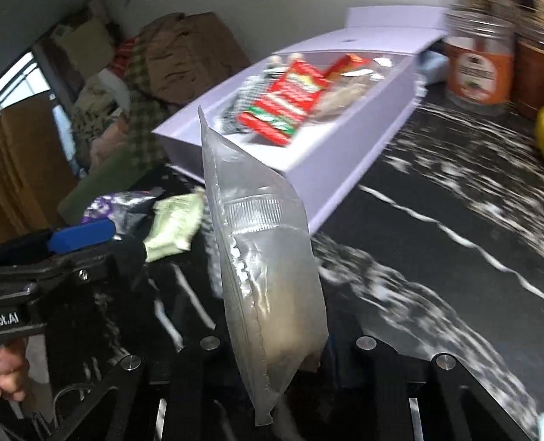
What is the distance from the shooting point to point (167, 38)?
63.5 cm

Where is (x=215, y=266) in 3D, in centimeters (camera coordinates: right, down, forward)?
(-4.2, 3.5, 19.4)

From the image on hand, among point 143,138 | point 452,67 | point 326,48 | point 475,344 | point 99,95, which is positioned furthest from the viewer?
point 99,95

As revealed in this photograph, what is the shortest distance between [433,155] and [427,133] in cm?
3.6

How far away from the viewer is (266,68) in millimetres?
300

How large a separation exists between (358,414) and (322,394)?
2.3cm

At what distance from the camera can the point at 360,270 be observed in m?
0.154

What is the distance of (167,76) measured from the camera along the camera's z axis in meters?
0.664

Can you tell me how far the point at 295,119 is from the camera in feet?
0.865

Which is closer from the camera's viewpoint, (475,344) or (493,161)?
(475,344)

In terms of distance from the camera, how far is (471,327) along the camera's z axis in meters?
0.105

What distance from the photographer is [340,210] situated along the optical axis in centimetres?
19.0

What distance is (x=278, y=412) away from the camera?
0.114 metres

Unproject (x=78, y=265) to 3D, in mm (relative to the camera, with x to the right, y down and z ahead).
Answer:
(-91, 20, 99)

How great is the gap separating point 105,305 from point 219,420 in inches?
6.21

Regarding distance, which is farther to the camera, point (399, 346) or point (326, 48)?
point (326, 48)

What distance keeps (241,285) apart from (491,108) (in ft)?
1.020

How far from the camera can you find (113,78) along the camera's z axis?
62.9cm

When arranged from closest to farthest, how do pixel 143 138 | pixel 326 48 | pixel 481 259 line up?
pixel 481 259 < pixel 326 48 < pixel 143 138

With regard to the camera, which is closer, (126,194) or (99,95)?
(126,194)

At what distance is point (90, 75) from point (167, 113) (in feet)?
8.149

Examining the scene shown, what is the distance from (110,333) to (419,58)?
0.457 metres

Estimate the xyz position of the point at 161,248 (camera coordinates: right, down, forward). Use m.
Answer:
(-0.094, 0.024, 0.213)
